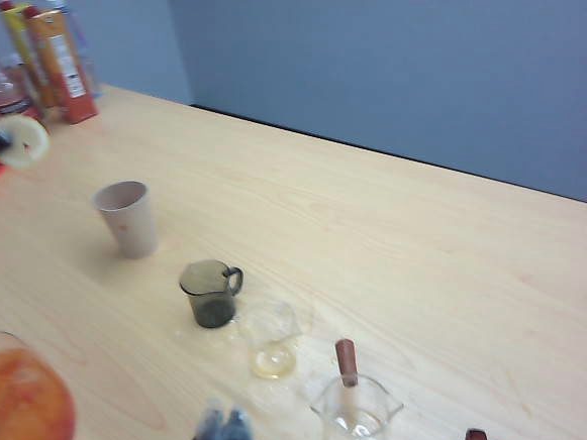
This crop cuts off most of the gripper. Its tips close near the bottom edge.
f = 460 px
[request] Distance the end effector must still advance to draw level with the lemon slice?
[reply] 0.339 meters
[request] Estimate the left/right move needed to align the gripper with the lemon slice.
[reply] 0.218 meters left
